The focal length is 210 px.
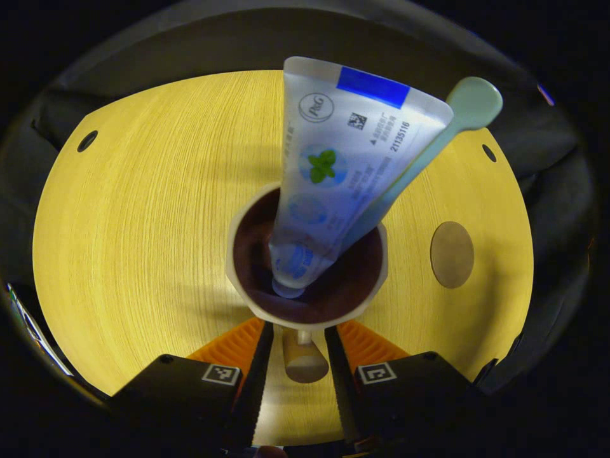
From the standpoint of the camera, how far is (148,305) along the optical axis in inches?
5.56

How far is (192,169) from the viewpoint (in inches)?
7.04

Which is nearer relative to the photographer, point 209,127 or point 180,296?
point 180,296

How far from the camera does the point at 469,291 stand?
194mm

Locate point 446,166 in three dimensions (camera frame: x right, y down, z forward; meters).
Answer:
(0.209, -0.105, 0.230)

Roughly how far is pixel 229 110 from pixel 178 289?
0.24m

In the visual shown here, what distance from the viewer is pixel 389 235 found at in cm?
19.3

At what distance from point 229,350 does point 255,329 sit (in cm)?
2.7

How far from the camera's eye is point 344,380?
62 mm

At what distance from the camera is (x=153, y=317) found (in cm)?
13.9

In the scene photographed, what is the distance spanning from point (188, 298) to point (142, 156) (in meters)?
0.20

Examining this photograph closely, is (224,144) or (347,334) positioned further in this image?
(224,144)

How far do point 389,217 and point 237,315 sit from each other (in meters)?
0.18

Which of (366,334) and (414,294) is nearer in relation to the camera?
(366,334)

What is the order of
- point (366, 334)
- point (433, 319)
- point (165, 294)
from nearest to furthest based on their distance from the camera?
point (366, 334) → point (165, 294) → point (433, 319)

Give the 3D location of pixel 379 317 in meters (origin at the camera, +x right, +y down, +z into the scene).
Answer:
(0.075, 0.100, 0.173)

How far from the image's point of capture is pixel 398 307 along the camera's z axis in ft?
0.58

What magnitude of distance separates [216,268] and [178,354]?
0.12 metres

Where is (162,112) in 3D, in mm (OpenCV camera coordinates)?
(-209, -197, 190)

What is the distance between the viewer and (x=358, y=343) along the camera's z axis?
8.8 cm

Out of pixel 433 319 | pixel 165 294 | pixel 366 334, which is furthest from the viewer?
pixel 433 319

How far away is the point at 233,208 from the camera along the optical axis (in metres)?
0.18

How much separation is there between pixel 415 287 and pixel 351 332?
126 mm
